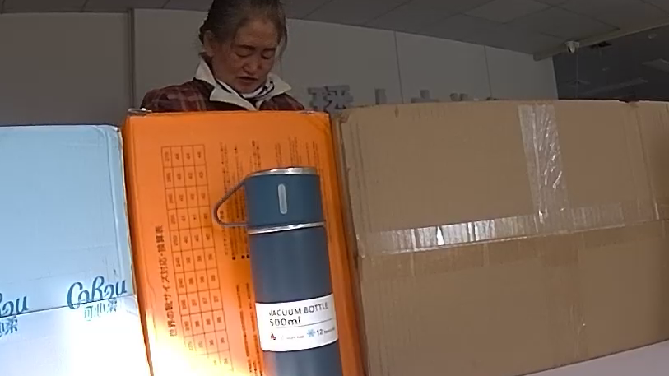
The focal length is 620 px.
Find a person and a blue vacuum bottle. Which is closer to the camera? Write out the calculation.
Person: pixel (241, 53), depth ~ 120.1 cm
Blue vacuum bottle: pixel (294, 290), depth ~ 46.4 cm
Comparison: 46.4 < 120.1
Closer: blue vacuum bottle
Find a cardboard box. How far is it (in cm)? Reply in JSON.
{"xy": [522, 242], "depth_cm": 59.0}
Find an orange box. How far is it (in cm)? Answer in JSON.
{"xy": [183, 250], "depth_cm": 47.2}
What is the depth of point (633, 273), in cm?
63.6
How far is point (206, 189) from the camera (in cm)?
48.5
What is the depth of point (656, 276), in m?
0.647
